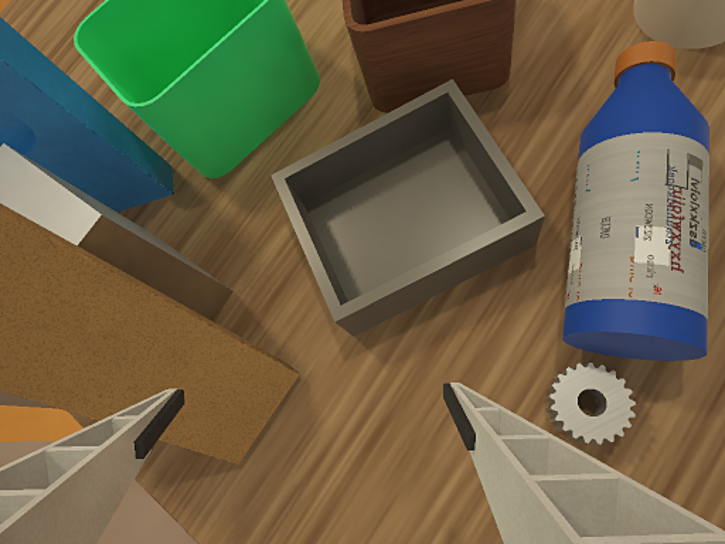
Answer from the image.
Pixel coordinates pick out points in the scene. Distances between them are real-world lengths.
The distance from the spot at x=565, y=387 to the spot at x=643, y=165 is 4 inches.
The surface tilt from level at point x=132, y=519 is 90°.
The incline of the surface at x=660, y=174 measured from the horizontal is 3°.
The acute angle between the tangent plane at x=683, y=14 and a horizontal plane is 90°.
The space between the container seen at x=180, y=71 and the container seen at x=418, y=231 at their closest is 2 inches.
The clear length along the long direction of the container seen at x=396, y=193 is 4 inches.
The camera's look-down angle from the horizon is 68°.
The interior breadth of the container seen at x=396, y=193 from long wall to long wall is 3 inches.
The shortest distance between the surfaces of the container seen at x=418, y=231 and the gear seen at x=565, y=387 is 3 inches.
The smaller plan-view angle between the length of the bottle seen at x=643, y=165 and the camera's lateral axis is 79°.
